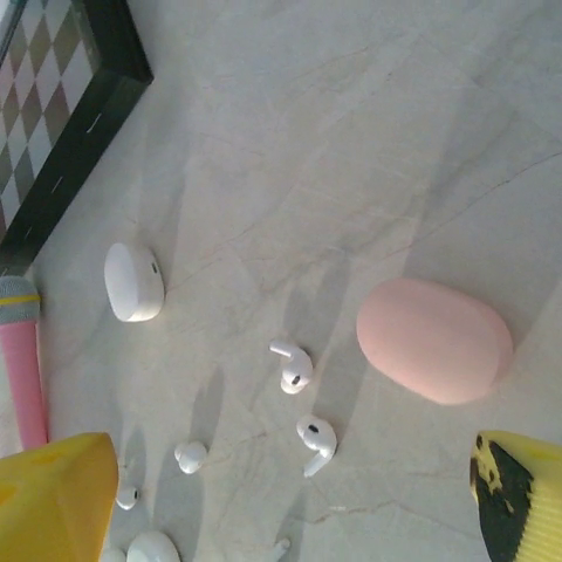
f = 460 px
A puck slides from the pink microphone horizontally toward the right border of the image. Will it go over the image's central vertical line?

yes

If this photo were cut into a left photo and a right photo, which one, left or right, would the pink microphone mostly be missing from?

right

